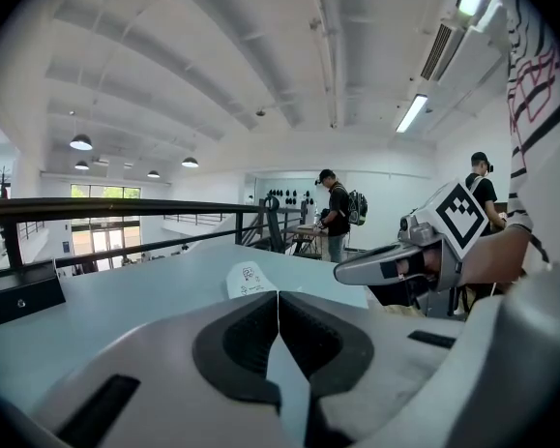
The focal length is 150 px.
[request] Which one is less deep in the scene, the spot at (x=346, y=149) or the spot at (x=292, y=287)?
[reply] spot at (x=292, y=287)
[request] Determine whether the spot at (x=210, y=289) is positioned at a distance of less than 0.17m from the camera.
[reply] nope
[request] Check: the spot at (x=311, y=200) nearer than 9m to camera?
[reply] yep
